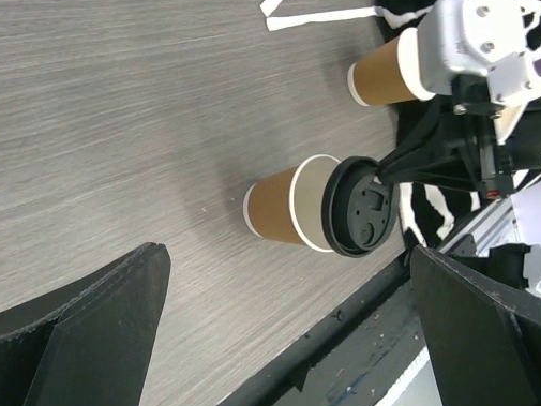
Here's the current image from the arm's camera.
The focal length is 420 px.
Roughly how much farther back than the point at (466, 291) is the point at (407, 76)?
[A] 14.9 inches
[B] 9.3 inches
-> A
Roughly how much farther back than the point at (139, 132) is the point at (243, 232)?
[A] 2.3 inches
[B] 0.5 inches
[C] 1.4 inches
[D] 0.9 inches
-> A
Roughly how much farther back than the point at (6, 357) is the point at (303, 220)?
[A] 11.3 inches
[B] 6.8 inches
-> A
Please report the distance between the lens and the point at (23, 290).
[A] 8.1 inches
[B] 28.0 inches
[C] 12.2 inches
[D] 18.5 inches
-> C
